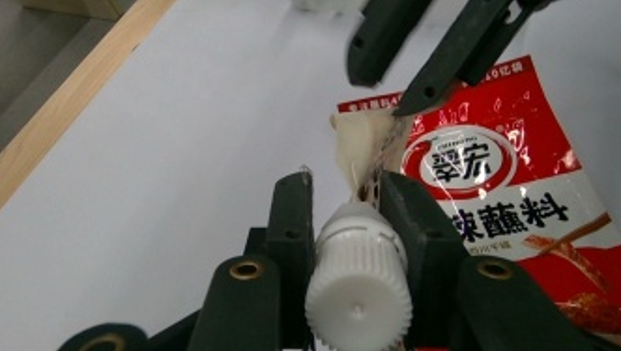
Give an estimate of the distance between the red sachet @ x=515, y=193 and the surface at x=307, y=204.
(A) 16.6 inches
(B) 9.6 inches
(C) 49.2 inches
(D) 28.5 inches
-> (B)
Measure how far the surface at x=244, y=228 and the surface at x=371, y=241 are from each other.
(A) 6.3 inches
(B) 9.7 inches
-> (B)
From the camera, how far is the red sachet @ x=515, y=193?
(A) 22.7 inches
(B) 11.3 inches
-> (B)
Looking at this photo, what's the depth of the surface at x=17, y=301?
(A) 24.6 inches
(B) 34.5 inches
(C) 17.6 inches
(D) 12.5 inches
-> (D)
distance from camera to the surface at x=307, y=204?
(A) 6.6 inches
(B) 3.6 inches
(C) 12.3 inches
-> (B)
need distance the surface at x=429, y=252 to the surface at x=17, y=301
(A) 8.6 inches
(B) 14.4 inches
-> (B)
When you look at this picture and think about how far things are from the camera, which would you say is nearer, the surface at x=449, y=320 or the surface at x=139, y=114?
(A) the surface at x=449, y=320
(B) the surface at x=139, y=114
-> (A)
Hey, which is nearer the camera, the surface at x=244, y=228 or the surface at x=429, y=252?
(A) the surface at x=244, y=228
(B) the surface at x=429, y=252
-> (B)
